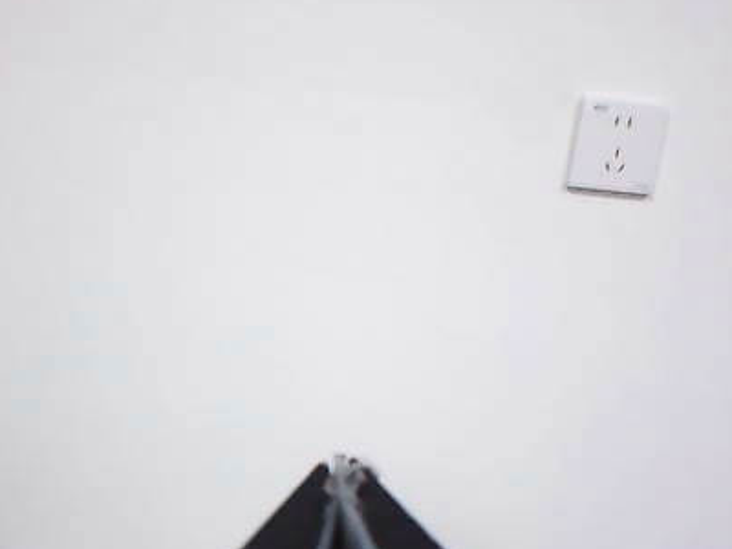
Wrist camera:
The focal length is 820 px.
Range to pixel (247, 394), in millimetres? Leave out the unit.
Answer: 860
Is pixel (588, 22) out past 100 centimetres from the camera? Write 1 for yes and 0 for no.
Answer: 0
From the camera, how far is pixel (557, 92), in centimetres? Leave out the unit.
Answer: 82.7
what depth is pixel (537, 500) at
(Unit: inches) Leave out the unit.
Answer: 34.9
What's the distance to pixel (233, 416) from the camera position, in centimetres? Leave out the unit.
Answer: 86.4
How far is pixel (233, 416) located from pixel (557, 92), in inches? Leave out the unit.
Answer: 18.3
